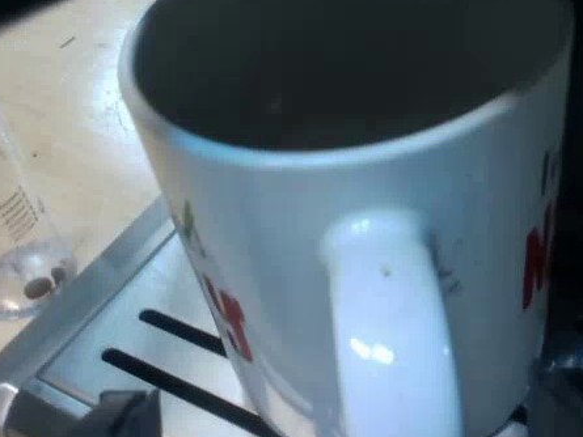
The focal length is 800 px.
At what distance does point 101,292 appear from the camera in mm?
241

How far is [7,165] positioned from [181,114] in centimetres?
15.6

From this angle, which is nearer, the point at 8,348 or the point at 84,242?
the point at 8,348

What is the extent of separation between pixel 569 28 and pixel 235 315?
81mm

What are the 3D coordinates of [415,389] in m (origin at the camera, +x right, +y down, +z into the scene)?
(0.017, 0.023, 0.106)

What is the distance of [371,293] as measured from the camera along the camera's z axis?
0.367 feet

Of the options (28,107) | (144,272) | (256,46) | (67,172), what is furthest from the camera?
(28,107)

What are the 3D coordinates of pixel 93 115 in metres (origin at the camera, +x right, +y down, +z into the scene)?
(-0.099, -0.051, 0.412)

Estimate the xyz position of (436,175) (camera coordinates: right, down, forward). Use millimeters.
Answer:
(22, -7, 122)

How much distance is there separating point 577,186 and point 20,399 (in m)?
0.161

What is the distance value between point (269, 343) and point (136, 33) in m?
0.064

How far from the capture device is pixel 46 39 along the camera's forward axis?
1.562 ft

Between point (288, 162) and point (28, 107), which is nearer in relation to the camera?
point (288, 162)

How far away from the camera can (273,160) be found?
12.0 cm

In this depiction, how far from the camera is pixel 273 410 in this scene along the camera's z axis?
182mm

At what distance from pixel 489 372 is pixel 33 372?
0.126 meters

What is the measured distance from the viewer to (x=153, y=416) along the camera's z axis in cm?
11.3

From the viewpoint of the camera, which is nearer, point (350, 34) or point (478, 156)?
point (478, 156)

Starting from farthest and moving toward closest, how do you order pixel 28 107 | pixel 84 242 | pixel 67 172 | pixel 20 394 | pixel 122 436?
pixel 28 107, pixel 67 172, pixel 84 242, pixel 20 394, pixel 122 436

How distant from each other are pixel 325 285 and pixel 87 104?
315 millimetres

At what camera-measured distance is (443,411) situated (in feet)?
0.346

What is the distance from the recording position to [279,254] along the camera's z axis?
5.22 inches

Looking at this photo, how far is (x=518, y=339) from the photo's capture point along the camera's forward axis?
16.4 centimetres
